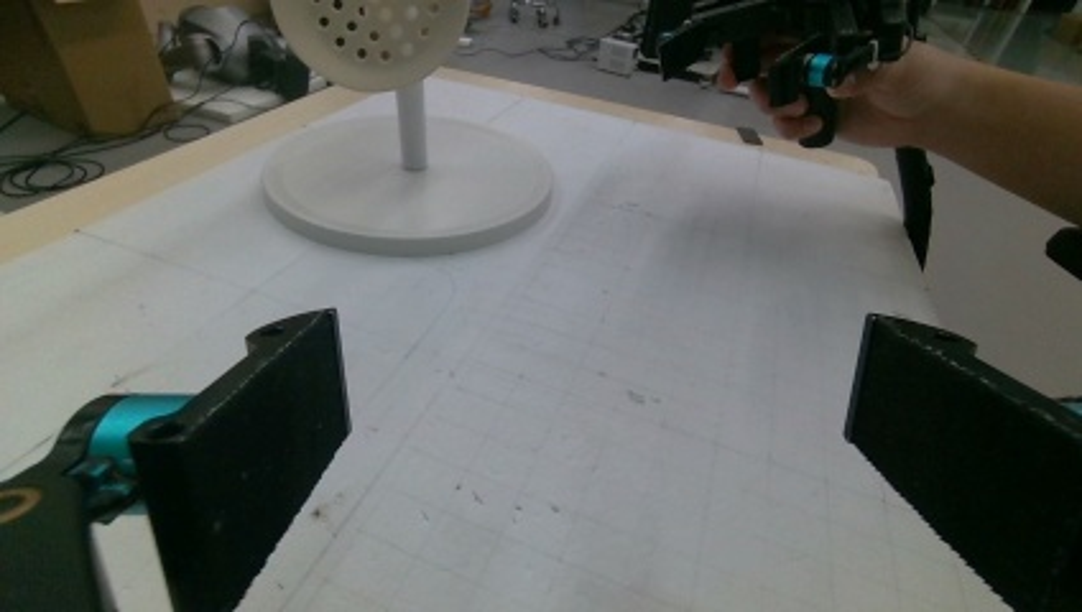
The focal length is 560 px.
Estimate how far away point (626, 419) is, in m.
0.256
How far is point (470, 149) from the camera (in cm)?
44.7
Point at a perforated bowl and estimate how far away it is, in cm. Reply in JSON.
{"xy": [373, 44], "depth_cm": 32.2}
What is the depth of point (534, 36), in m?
3.262
